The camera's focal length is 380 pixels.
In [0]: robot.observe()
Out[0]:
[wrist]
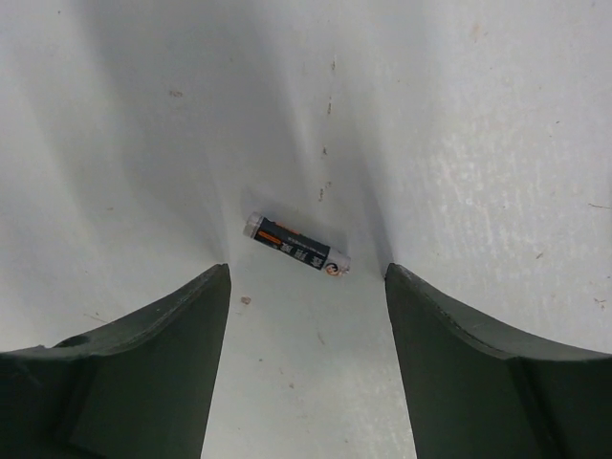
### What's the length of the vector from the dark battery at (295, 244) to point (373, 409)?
3.6 in.

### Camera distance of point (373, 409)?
6.9 in.

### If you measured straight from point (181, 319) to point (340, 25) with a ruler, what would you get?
4.3 in.

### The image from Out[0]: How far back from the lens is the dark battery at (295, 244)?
5.8 in.

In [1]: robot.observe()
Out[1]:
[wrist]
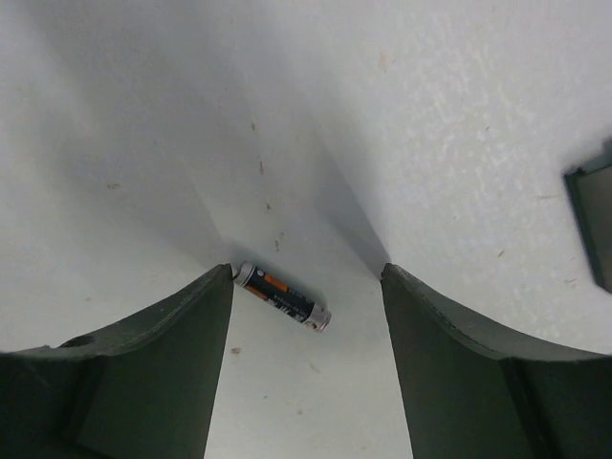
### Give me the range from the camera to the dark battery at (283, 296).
5.9 in.

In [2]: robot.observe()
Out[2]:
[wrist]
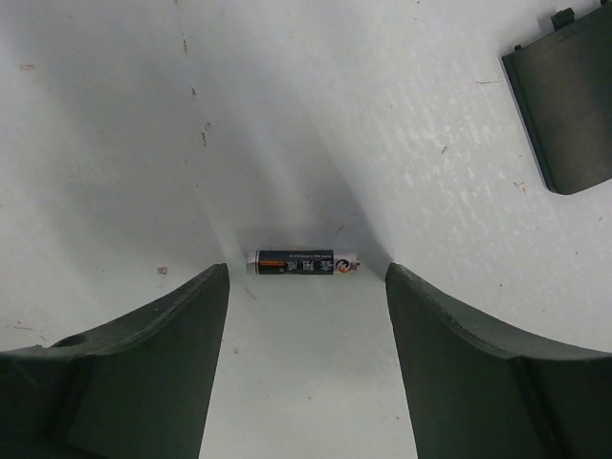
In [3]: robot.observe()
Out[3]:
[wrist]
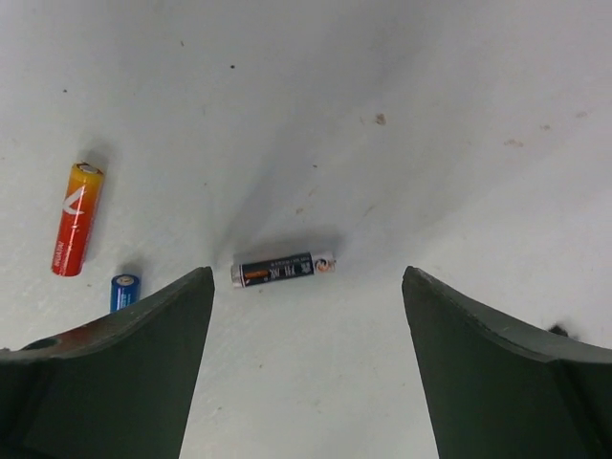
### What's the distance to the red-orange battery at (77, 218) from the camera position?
5.2 in.

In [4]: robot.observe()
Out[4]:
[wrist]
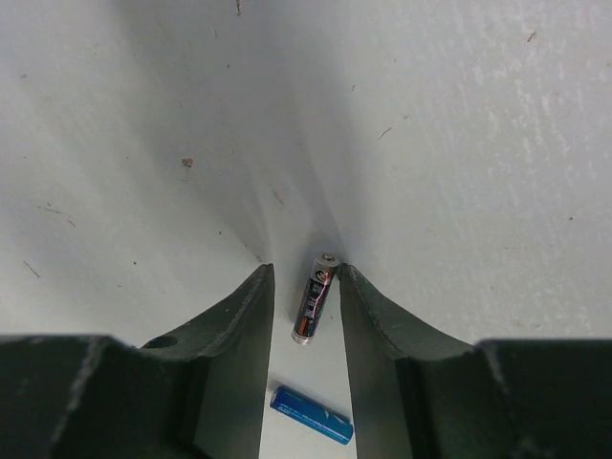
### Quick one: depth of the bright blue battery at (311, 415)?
7.3 in.

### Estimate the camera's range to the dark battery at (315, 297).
6.0 in.

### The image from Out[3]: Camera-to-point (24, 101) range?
4.9 in.

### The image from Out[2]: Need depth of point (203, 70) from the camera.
5.1 in.

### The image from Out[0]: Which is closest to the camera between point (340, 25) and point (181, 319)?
Point (181, 319).

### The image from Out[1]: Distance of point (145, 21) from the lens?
4.7 in.

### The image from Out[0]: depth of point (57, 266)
6.5 in.

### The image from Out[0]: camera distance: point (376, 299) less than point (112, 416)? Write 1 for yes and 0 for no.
0

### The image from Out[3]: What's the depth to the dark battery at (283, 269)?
6.1 in.

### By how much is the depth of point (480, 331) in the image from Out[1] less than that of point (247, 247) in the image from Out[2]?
2.7 in.

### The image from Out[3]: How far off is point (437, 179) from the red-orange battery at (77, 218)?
5.5 in.

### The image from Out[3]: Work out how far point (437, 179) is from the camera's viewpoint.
6.1 in.

